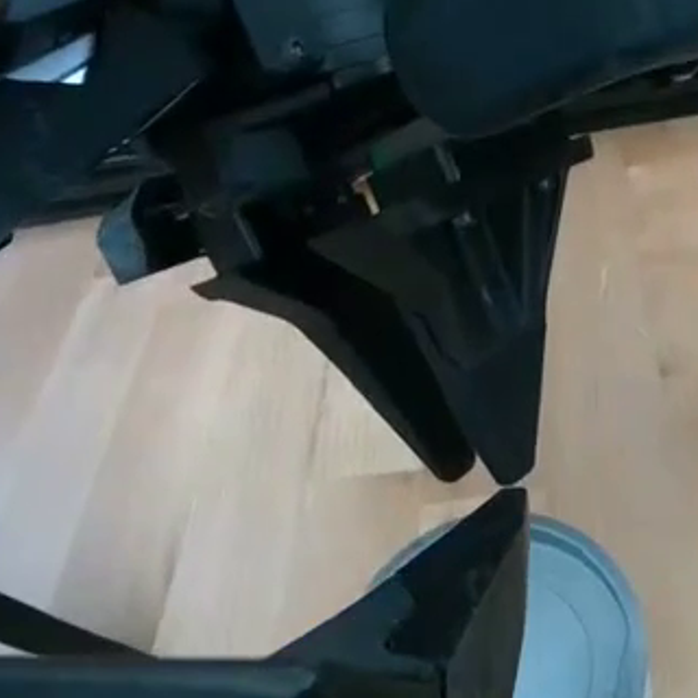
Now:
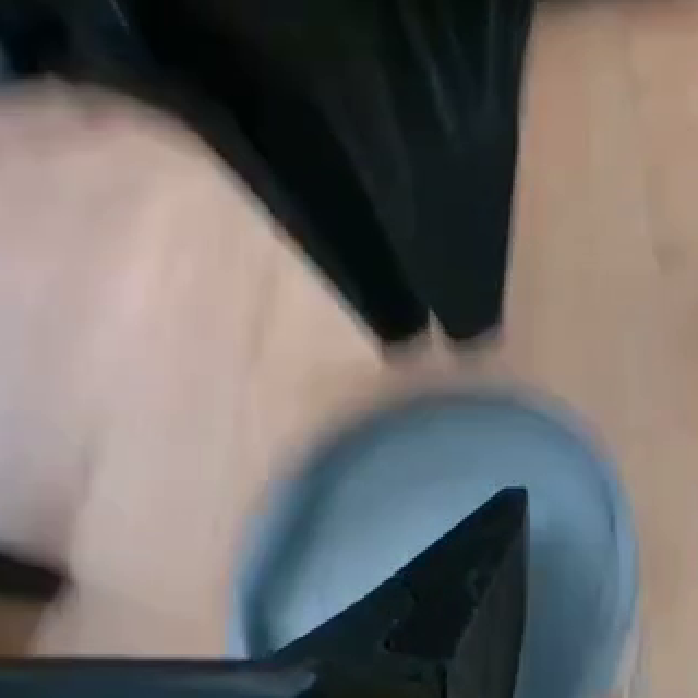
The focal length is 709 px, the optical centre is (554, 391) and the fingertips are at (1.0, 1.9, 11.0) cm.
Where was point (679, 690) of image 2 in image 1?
out of view
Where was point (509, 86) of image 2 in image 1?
[539, 292]
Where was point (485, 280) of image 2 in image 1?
[524, 441]
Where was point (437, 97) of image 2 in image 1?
[489, 307]
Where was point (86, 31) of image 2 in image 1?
[227, 266]
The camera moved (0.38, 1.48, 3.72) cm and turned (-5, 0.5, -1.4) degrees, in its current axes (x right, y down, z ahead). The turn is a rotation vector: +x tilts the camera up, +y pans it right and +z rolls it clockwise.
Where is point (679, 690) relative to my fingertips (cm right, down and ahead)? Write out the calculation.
In image 1: out of view, so can't triangulate
Depth by eye ≈ 17.1 cm
Right of the camera = (x − centre x) × depth / focal length = (679 − 554) × 17.1 / 709 = 3.0 cm
Down from the camera = (y − centre y) × depth / focal length = (690 − 391) × 17.1 / 709 = 7.2 cm
Offset = (right, down, depth) − fingertips = (3.0, 7.2, 17.1) − (1.0, 1.9, 11.0) = (2.0, 5.3, 6.1) cm
Would closing now pinch that exact spot? no
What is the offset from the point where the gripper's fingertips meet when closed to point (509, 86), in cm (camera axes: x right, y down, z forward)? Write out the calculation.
In image 1: (539, 292)
Lens distortion: small
Without the rotation = (539, 292) rotated by (5, -0.5, 1.4) degrees = (536, 228)
Parallax in y = 228 − 86 = 142 px
Pixels from centre = 228 − 391 = -163 px
Depth = (focal length × move down − pixels from centre × move ahead) / parallax = (709 × 1.48 − (-163) × 3.72) / 142 = (1049.32 − (-606.36)) / 142 = 1655.68 / 142 = 11.7 cm
Right of the camera = (x − centre x) × depth / focal length = (509 − 554) × 11.7 / 709 = -0.7 cm
Down from the camera = (y − centre y) × depth / focal length = (86 − 391) × 11.7 / 709 = -5.0 cm
Offset = (right, down, depth) − fingertips = (-0.7, -5.0, 11.7) − (1.0, 1.9, 11.0) = (-1.7, -6.9, 0.7) cm
Would closing now pinch that exact spot? no
